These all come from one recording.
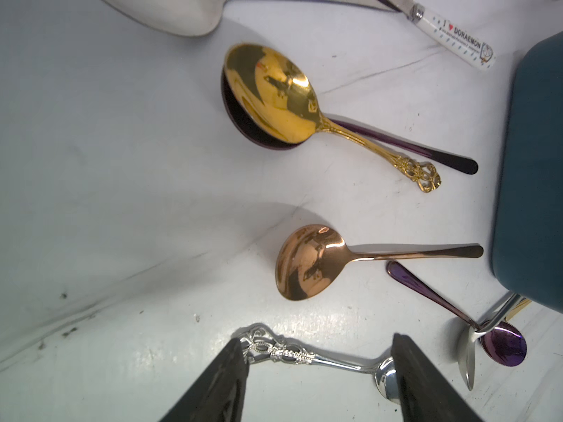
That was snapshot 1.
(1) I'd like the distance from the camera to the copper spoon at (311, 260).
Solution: 130 millimetres
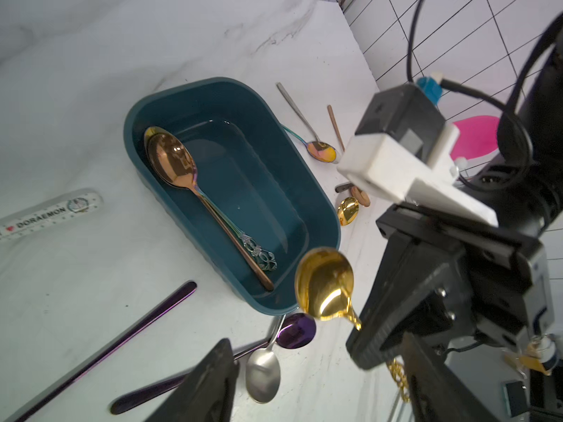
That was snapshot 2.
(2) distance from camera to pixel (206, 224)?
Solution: 293 millimetres
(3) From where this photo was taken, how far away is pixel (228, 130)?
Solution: 336 millimetres
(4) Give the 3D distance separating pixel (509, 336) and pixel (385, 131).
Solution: 121 millimetres
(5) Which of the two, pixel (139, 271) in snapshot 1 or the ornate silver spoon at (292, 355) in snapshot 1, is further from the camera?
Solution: the ornate silver spoon at (292, 355) in snapshot 1
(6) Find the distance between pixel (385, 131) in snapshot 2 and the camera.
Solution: 99 millimetres
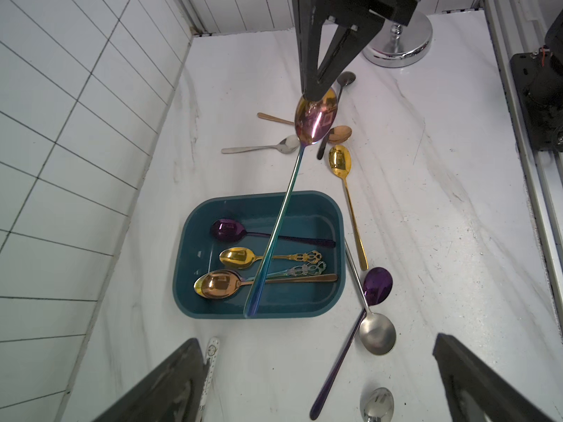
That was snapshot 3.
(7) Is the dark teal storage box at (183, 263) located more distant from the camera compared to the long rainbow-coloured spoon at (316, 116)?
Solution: yep
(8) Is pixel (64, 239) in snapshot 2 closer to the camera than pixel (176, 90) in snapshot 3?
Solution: yep
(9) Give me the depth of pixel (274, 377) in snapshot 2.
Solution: 291 millimetres
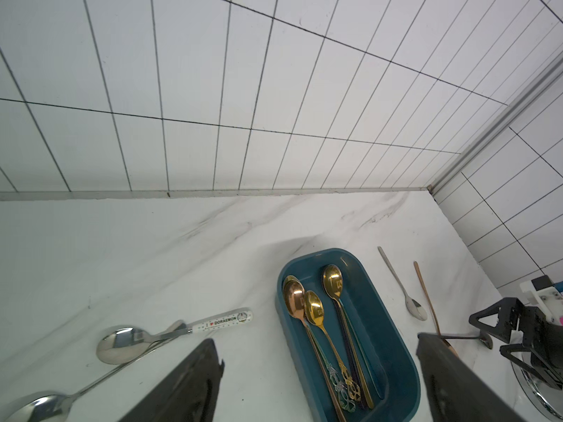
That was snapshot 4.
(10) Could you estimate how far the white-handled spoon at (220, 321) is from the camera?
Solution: 356 millimetres
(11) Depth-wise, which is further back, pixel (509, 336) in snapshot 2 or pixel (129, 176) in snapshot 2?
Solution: pixel (129, 176) in snapshot 2
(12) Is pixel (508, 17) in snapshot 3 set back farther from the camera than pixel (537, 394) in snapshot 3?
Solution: yep
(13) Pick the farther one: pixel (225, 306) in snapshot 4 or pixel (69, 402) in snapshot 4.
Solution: pixel (225, 306) in snapshot 4
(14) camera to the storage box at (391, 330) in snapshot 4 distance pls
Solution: 350 millimetres
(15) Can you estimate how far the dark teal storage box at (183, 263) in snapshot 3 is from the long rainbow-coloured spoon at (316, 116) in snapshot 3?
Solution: 285 millimetres
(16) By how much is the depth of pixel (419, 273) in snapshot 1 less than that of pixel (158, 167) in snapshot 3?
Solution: 347 millimetres
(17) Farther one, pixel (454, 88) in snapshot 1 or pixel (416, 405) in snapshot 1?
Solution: pixel (454, 88) in snapshot 1
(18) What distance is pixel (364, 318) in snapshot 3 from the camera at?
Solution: 325 millimetres
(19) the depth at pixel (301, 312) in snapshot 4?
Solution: 377 millimetres
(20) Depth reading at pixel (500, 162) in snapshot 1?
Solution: 201 millimetres
